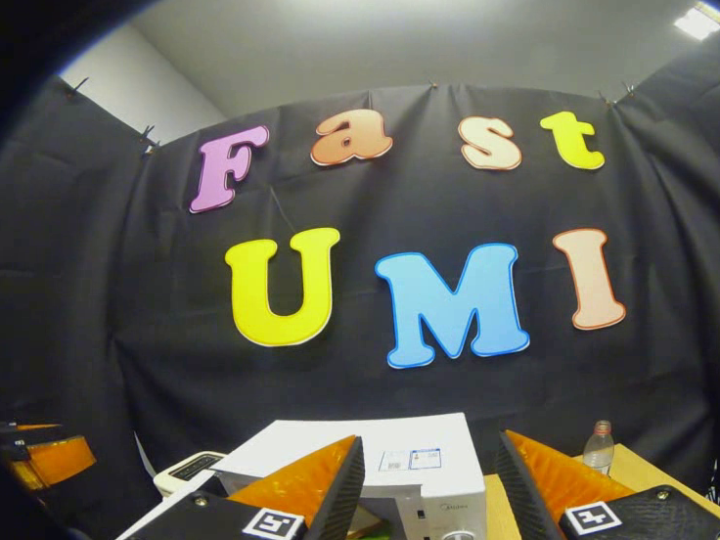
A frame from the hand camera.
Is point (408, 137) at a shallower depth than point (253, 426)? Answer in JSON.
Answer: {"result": false}
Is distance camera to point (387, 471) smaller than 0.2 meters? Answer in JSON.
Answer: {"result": false}
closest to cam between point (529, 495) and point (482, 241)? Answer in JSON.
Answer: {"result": "point (529, 495)"}
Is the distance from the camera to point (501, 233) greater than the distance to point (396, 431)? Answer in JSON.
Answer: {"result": true}
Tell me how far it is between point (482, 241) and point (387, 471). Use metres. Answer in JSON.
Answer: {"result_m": 0.61}
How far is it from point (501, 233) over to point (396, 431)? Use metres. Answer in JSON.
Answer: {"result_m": 0.57}
